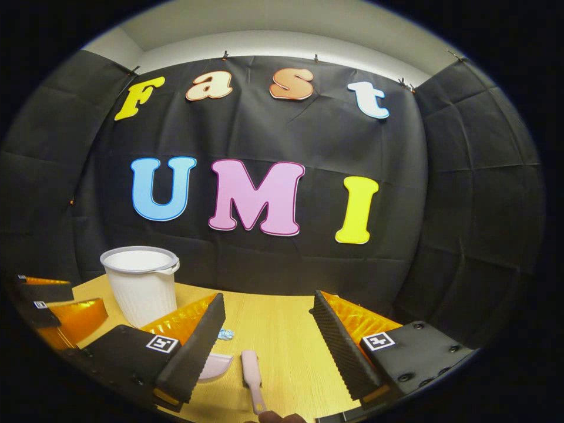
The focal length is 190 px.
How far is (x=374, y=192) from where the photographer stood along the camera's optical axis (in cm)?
70.1

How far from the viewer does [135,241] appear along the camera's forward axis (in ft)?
2.02

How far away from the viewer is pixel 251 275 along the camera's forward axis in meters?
0.66

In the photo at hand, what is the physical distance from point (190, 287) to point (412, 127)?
1.36 m

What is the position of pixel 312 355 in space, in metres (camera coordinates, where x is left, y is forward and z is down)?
(-0.086, 0.322, 0.395)

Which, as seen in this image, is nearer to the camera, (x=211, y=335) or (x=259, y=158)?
(x=211, y=335)

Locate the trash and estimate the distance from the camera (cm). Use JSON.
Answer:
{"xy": [225, 335], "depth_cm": 36.9}

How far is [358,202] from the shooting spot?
2.273 ft

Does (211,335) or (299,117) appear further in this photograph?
(299,117)

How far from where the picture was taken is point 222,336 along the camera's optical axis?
362 millimetres

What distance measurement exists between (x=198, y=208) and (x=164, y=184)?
7.35 inches

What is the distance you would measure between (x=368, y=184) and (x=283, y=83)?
2.074 feet

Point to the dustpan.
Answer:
(217, 365)

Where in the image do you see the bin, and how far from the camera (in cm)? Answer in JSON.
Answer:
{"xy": [141, 282], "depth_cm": 29.3}

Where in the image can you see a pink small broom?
[251, 373]

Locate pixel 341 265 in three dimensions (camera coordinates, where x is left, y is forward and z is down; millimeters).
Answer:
(-239, 686, 240)

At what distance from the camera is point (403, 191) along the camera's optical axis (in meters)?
0.70

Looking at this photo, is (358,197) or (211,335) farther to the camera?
(358,197)

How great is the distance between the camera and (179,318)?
85 millimetres

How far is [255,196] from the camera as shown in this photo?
657 mm

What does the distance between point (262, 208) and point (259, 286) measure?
0.34 m
